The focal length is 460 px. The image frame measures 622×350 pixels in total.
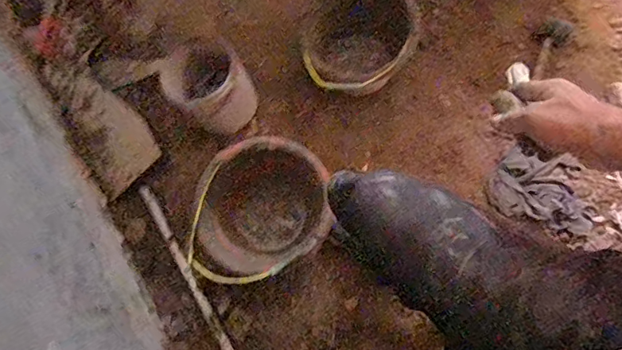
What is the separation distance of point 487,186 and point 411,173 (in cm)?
18.3

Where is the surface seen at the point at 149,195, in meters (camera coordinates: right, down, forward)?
(-0.438, 0.055, 1.256)

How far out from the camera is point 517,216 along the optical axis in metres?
1.100

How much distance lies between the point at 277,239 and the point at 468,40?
0.727 m

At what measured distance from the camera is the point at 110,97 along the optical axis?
4.337 feet

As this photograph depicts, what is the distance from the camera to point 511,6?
1258 mm

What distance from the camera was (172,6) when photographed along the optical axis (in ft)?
4.574

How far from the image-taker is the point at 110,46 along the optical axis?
4.631 feet

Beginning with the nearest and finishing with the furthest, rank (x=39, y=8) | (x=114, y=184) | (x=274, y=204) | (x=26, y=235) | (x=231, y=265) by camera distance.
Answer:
(x=26, y=235), (x=231, y=265), (x=274, y=204), (x=114, y=184), (x=39, y=8)

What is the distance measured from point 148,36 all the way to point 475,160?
1003mm

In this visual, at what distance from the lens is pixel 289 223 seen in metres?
1.145

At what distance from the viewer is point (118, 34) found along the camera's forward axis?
142.2 cm

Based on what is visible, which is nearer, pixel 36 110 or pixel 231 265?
pixel 231 265

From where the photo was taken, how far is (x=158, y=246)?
1.232 m

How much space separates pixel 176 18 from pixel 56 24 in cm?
39.4

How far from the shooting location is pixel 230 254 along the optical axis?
1027mm

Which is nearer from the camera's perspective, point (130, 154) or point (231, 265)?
point (231, 265)

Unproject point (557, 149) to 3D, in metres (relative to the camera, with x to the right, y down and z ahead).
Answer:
(0.249, -0.025, 0.467)

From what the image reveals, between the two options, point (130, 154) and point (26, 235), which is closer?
point (26, 235)

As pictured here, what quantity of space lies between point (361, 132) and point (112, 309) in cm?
70.6

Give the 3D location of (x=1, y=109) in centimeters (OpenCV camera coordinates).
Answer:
(-64.3, -13.7, 96.3)

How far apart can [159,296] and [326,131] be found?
604 millimetres

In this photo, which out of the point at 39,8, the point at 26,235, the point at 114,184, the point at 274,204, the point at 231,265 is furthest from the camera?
the point at 39,8
